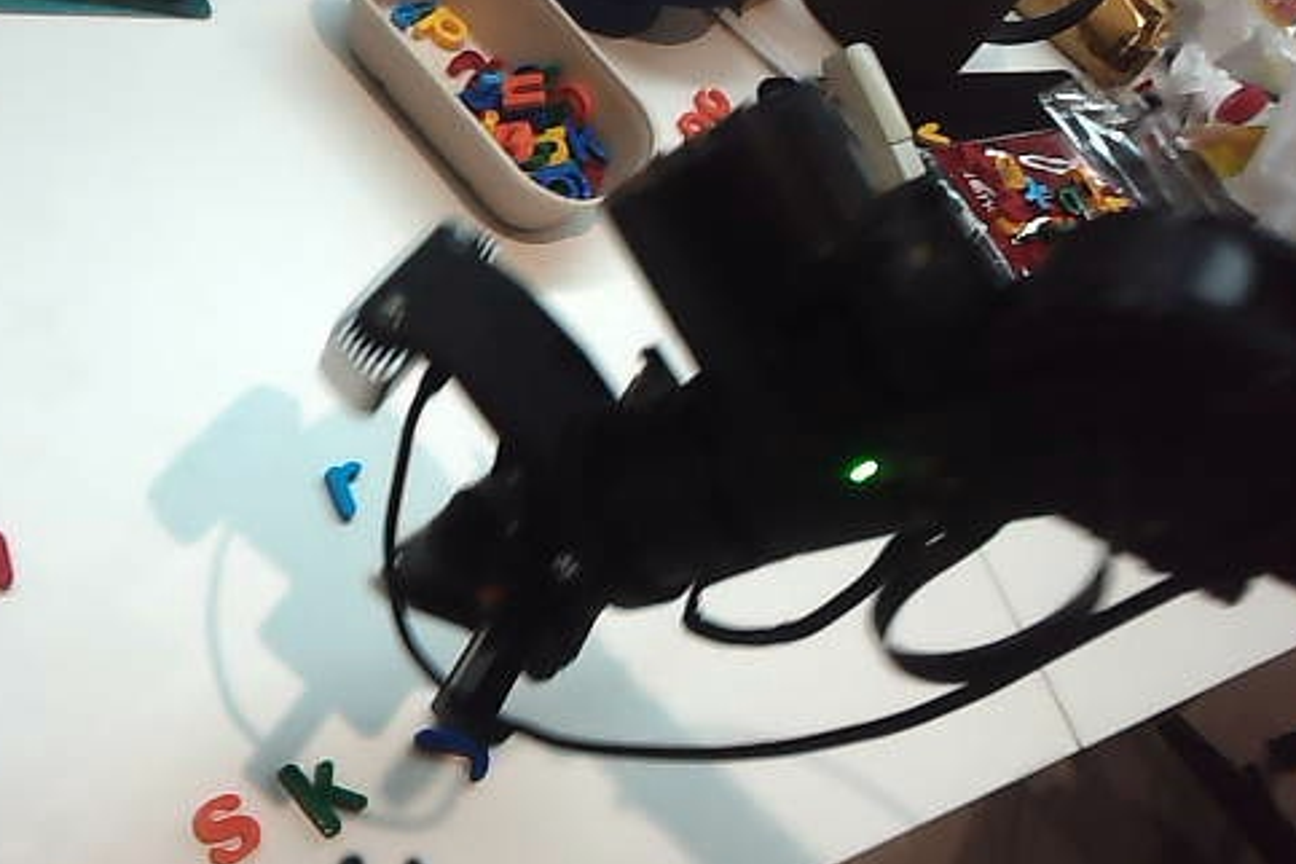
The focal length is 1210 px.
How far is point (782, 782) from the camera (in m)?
0.552
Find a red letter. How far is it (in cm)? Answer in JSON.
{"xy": [216, 822], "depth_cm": 43.7}
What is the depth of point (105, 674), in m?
0.446
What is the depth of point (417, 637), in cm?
50.5
